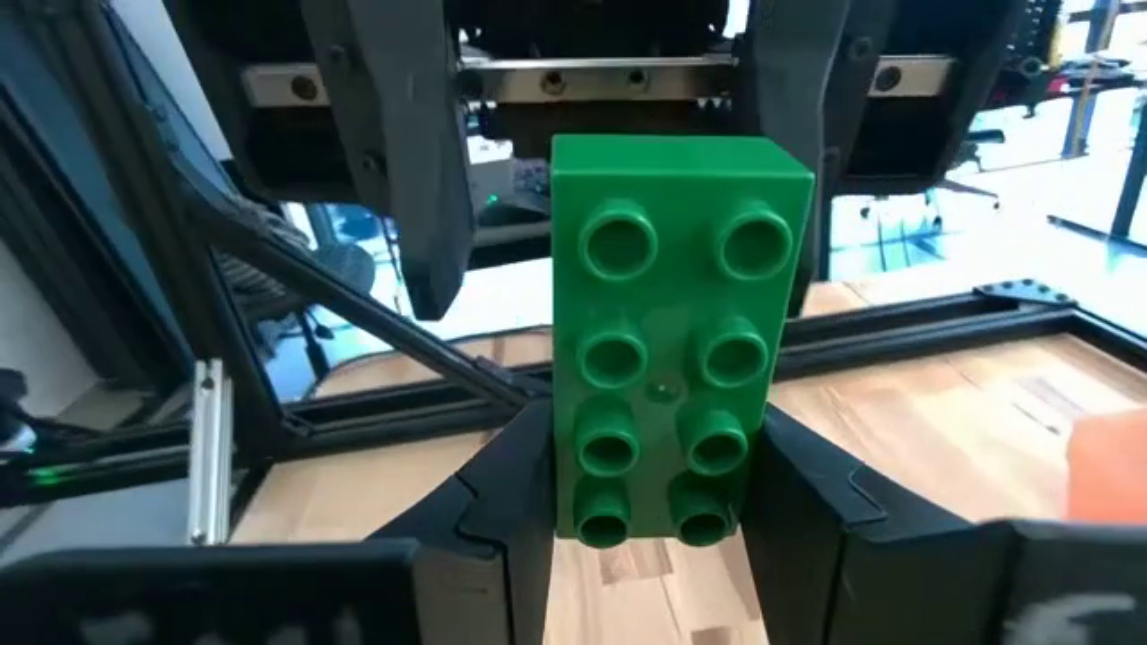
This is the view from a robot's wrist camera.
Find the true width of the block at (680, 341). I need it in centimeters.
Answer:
roughly 3.3 centimeters
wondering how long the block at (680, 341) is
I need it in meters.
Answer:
roughly 0.064 meters
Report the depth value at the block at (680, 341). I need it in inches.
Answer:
roughly 3.3 inches
